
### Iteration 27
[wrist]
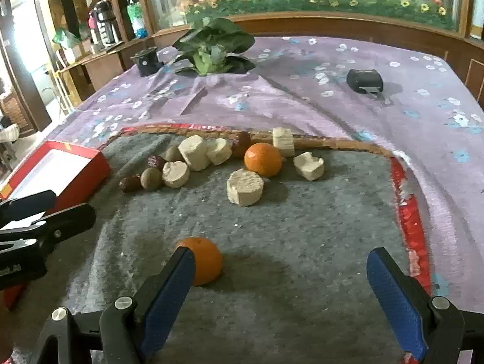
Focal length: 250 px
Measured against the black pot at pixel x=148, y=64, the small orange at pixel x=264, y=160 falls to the right in the image.

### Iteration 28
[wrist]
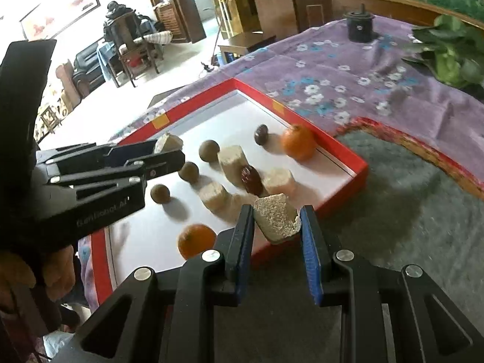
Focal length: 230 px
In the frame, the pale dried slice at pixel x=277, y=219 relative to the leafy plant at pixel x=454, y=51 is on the left.
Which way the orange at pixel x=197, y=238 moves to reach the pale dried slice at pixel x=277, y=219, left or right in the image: right.
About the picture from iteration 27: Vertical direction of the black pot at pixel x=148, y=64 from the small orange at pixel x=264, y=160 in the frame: up
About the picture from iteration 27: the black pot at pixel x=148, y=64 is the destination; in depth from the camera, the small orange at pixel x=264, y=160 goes farther
